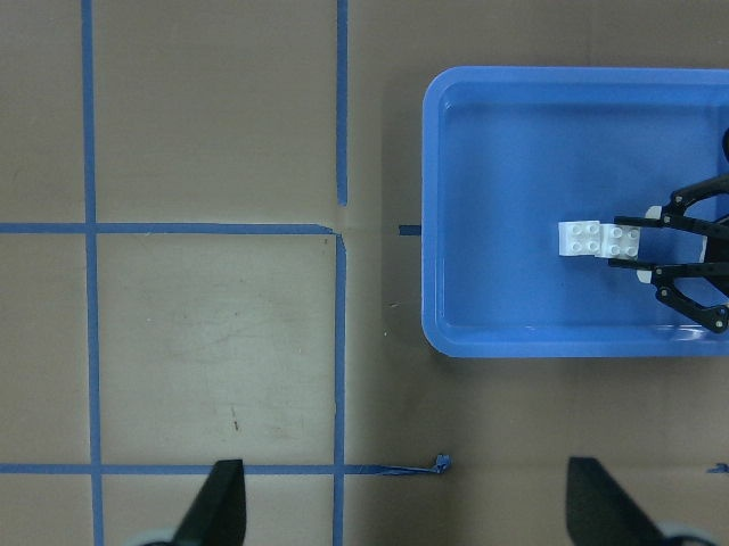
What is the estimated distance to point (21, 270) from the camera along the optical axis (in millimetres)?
510

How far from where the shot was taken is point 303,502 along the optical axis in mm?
529

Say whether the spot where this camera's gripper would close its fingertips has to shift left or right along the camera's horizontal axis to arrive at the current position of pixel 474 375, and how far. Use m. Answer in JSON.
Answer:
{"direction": "right", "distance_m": 0.092}

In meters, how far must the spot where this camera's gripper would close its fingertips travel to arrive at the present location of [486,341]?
0.349

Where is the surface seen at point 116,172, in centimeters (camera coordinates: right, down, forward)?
(-24.3, -9.6, 50.6)

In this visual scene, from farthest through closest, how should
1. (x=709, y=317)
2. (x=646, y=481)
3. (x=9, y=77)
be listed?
(x=646, y=481)
(x=9, y=77)
(x=709, y=317)

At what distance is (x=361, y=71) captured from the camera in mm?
504

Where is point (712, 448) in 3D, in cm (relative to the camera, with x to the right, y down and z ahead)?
(34.9, 18.0, 53.3)

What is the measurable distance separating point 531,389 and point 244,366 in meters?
0.286

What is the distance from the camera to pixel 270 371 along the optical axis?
52.1cm

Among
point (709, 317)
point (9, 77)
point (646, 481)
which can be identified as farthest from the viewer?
point (646, 481)

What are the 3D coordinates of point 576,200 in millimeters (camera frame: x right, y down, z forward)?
(202, -70, 514)

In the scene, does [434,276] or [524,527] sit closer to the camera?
[434,276]

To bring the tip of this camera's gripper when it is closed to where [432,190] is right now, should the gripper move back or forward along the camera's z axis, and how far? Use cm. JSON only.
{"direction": "forward", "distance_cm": 31.8}

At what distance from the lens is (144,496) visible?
0.526 m

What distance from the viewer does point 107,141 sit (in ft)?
1.656

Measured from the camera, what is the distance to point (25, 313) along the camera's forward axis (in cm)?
51.3

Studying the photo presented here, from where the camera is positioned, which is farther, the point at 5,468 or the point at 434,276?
the point at 5,468

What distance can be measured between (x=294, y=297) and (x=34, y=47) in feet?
1.124

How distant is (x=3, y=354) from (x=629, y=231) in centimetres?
61.3

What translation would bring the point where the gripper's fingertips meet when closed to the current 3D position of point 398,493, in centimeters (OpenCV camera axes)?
(1.7, 16.4, 37.0)

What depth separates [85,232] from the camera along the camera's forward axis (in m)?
0.509

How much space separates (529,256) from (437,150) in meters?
0.140

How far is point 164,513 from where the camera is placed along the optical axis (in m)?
0.528

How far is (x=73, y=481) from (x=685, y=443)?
61.6cm

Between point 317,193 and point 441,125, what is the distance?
0.136 meters

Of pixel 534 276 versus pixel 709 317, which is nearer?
pixel 709 317
